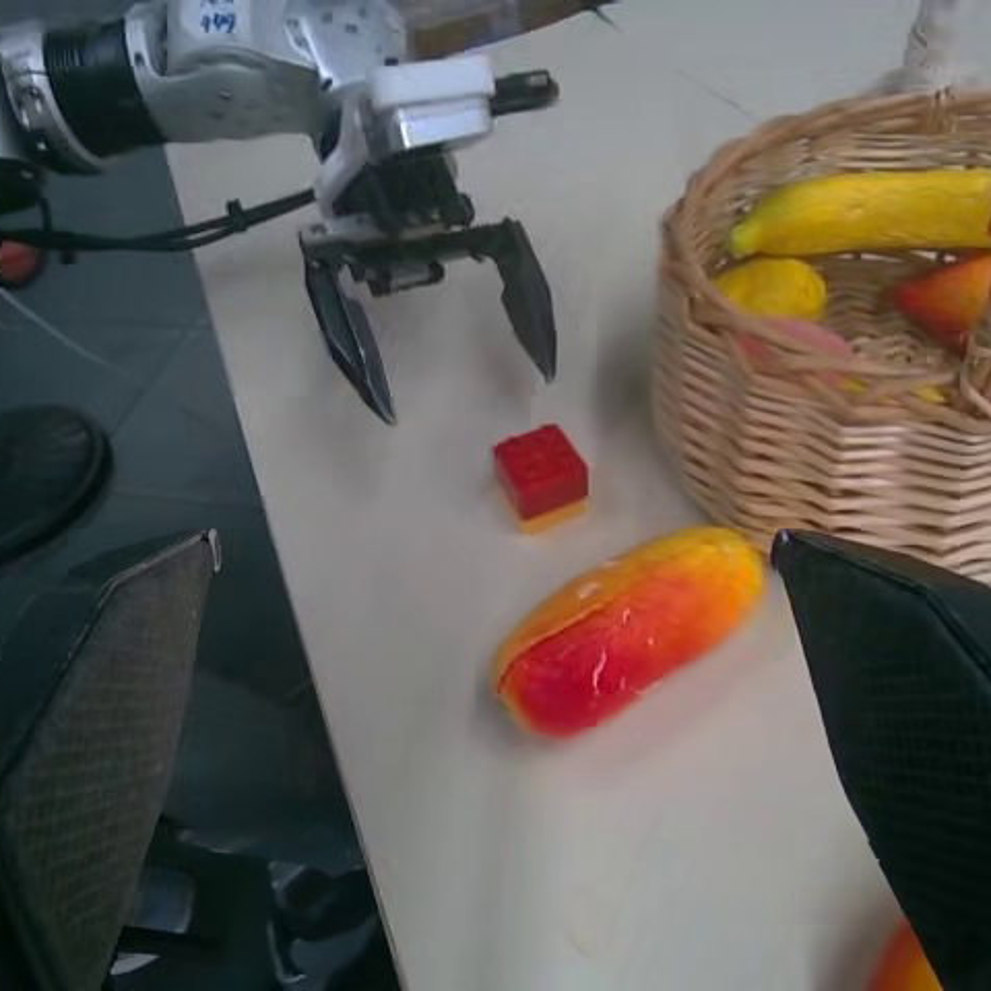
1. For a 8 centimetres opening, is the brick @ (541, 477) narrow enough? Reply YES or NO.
YES.
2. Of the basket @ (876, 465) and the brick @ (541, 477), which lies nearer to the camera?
The basket is the nearer one.
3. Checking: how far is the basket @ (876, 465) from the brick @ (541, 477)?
Estimated: 12.0 centimetres.
